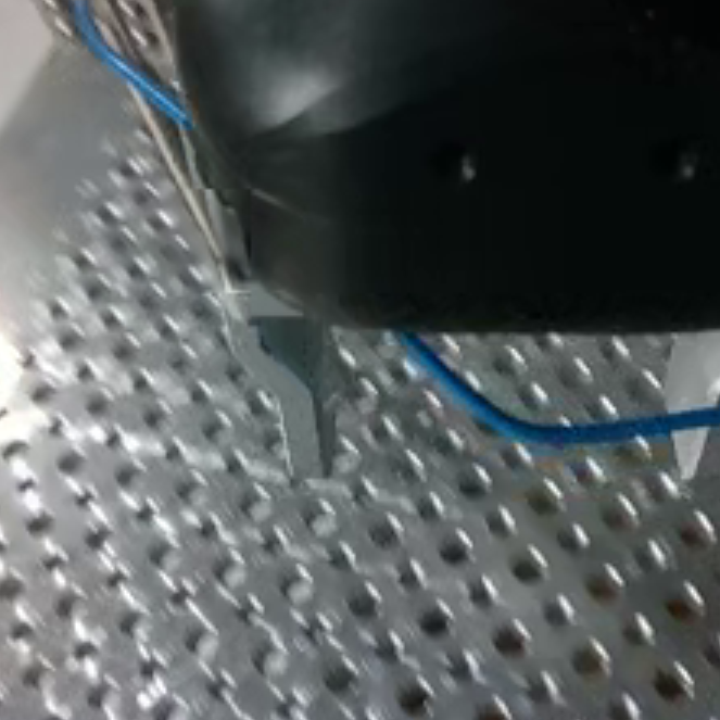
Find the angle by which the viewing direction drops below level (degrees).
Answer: 56
